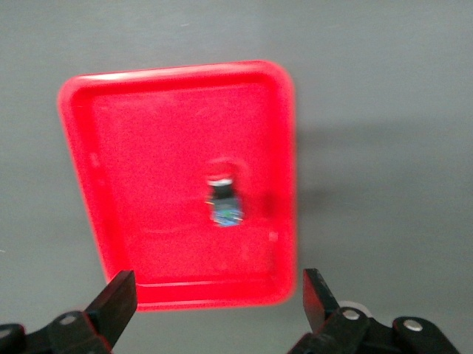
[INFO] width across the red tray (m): 0.270
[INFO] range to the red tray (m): 0.365
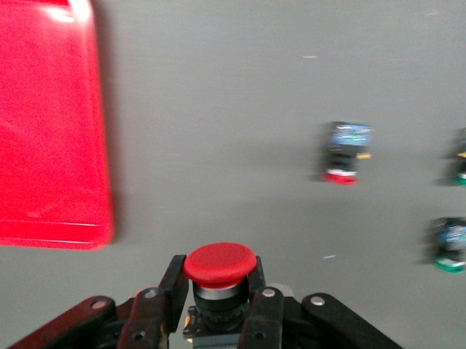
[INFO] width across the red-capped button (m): 0.036
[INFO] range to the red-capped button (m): 0.138
